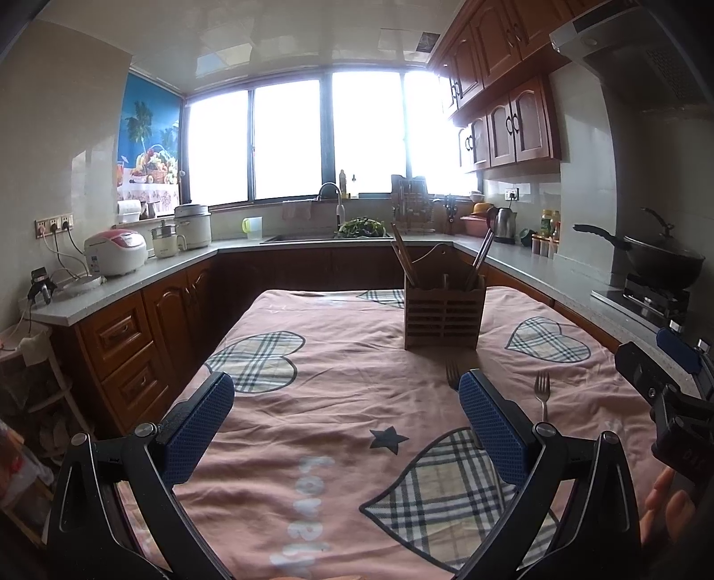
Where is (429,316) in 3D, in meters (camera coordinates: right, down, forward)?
(0.150, 0.041, 0.461)

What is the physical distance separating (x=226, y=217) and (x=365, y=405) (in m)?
2.12

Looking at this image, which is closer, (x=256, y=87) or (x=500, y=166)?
(x=500, y=166)

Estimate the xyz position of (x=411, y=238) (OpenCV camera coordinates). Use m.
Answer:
(0.402, -0.321, 1.577)

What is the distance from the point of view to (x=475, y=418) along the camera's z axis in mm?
91

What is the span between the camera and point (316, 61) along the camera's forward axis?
5.526 ft

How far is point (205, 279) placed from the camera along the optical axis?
1.42 m

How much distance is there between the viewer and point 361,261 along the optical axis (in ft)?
5.06

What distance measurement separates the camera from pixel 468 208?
1.88m

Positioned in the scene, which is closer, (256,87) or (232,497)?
(232,497)

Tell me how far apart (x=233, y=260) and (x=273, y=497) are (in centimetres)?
154.2

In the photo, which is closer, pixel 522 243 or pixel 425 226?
pixel 522 243

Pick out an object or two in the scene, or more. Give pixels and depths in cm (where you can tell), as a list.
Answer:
- forks [542,393]: 31.4 cm
- slatted wooden utensil holder [443,313]: 45.7 cm
- sink [330,237]
- rice cooker [116,252]: 90.0 cm

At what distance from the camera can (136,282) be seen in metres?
0.87

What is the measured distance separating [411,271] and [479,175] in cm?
208.0

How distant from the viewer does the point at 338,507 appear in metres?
0.20

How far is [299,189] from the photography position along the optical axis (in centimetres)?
215.9

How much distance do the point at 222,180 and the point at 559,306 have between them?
2.50m
